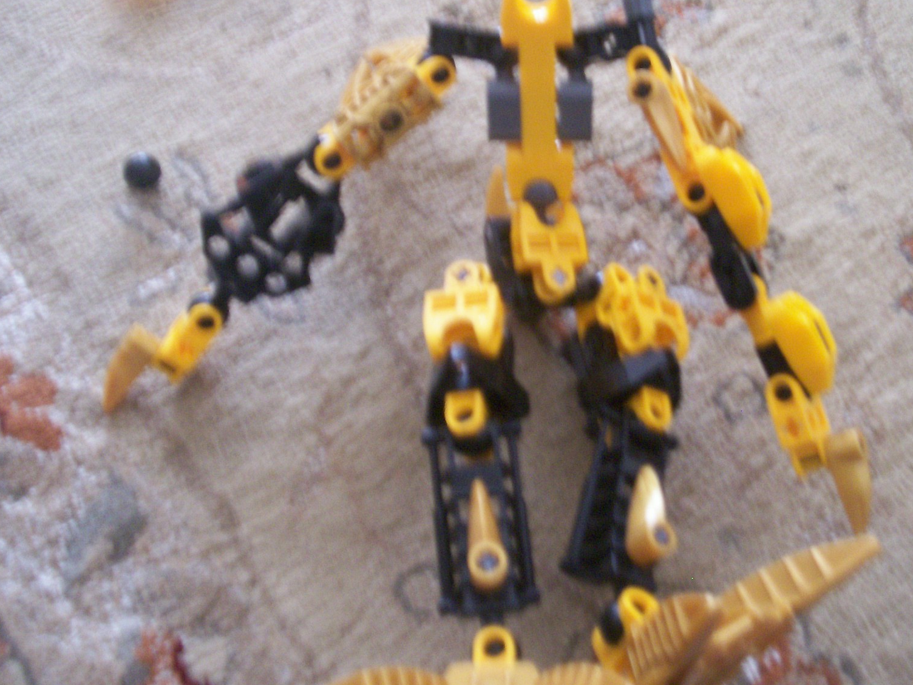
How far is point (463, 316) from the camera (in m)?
0.290
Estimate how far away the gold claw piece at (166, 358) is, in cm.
30.1
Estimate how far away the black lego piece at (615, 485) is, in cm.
27.1
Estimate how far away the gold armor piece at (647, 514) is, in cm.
25.7
